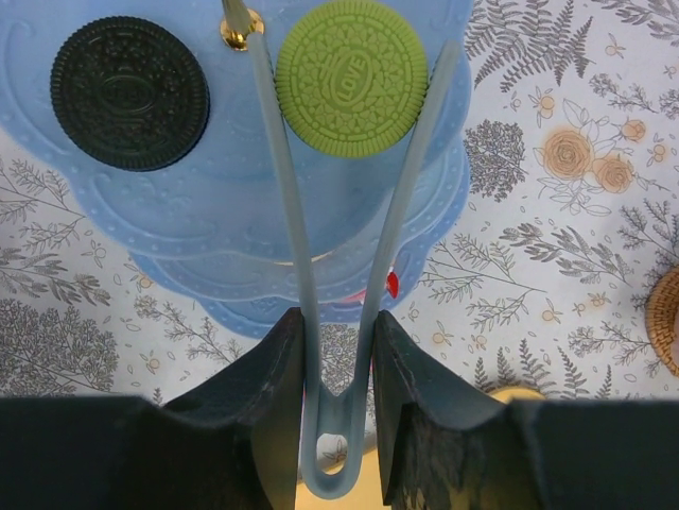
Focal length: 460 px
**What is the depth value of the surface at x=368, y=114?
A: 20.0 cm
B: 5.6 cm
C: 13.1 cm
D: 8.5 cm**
C

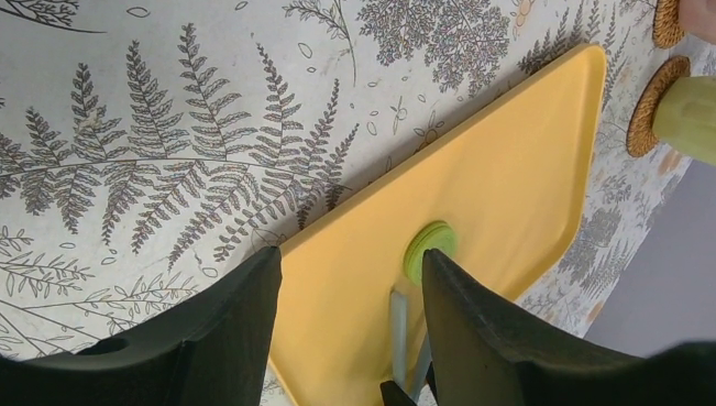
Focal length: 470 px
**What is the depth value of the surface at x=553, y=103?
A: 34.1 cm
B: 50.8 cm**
A

